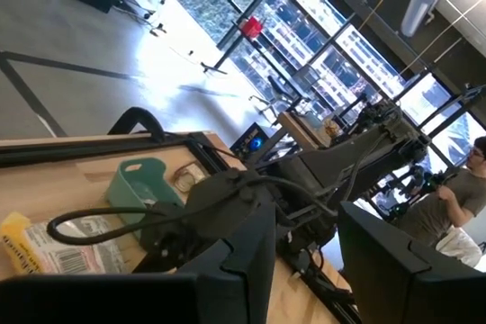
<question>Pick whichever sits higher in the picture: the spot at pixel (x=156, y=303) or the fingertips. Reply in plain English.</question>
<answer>In the picture, the fingertips appear higher than the spot at pixel (x=156, y=303).</answer>
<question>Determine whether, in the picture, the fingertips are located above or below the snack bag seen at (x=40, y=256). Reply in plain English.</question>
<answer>In the picture, the fingertips are above the snack bag seen at (x=40, y=256).</answer>
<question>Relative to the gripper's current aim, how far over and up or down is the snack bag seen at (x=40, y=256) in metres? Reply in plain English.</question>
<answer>0.255 m to the left and 0.129 m down in the tool frame.</answer>
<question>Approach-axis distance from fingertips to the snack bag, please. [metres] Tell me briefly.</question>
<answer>0.142 m in the pointing direction.</answer>
